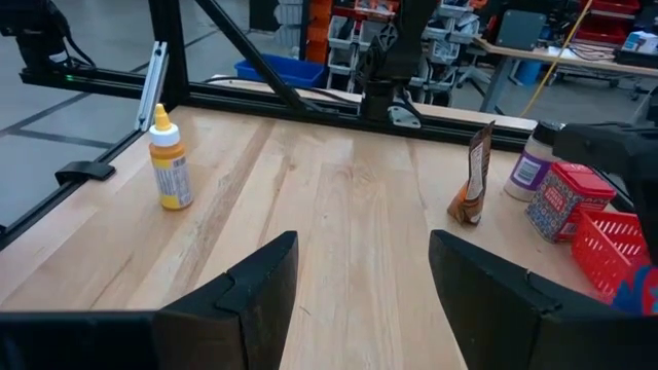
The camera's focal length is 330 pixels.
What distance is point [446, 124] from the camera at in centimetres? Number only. 64
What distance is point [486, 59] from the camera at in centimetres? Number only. 368
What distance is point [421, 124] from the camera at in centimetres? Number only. 62
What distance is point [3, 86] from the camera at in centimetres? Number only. 243
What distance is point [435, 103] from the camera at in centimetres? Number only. 219
